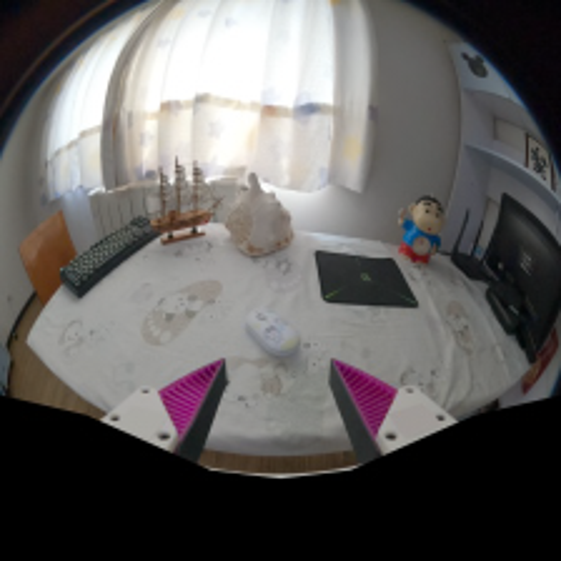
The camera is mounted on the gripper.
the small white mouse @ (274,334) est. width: 4.9 centimeters
